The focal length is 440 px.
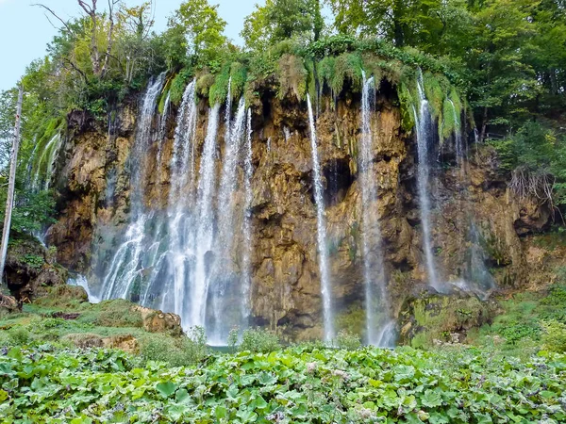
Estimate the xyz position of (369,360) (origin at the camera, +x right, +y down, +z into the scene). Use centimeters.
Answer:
(94, 162, 482)

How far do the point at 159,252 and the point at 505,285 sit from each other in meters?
14.4

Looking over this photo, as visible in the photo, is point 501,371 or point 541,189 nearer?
point 501,371

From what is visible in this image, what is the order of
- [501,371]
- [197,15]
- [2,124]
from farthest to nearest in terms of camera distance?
[197,15], [2,124], [501,371]

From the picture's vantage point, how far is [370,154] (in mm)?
17844

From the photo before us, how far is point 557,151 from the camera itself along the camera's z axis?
17.2 m

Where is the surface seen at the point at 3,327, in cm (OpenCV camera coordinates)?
(-688, 284, 1087)

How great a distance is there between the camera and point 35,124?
28.5 metres

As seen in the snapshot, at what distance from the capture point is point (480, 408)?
3.72 meters

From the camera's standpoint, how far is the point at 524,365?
196 inches

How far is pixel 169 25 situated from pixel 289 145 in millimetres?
11935

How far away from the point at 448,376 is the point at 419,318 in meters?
10.4

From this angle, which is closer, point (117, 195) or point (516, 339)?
point (516, 339)

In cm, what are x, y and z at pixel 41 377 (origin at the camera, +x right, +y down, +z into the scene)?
(-236, 162, 431)

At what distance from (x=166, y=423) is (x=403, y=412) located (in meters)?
1.83

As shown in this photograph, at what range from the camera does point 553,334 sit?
27.4 ft

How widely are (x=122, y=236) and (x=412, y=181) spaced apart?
13.4m

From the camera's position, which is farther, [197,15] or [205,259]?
[197,15]

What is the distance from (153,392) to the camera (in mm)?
3877

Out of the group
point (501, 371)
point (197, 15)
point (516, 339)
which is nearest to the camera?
point (501, 371)

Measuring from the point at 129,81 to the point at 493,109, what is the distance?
1803cm

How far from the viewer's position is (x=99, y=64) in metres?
25.0

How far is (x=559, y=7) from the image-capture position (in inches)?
906
